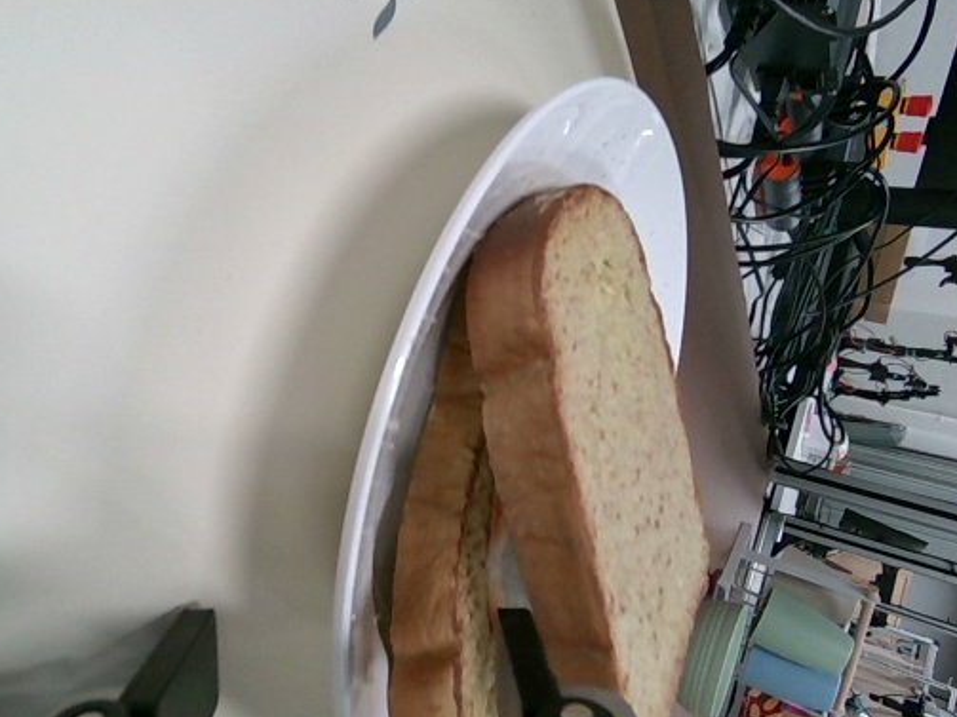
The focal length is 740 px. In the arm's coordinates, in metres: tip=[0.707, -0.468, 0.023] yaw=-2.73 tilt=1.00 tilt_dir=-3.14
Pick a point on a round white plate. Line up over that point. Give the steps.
Round white plate: at (600, 135)
Where the gripper would land: (275, 600)
Offset right in the picture ≈ 0.116 m
Offset up in the picture ≈ 0.096 m
Picture right, in the arm's axes = (cos(yaw), sin(yaw)) = (cos(-2.73), sin(-2.73)) = (-0.916, -0.400)
Picture up, in the arm's axes = (-sin(yaw), cos(yaw)) = (0.400, -0.916)
Move = offset right * picture right + offset up * picture up = 0.116 * (-0.916, -0.400) + 0.096 * (0.400, -0.916) = (-0.068, -0.134) m
Goal = tip + move = (0.707, -0.468) + (-0.068, -0.134) = (0.639, -0.602) m
Length of the move = sqrt((-0.068)^2 + (-0.134)^2) = 0.150 m
Lined up to begin with (within 0.02 m)? 0.150 >= 0.02, so no
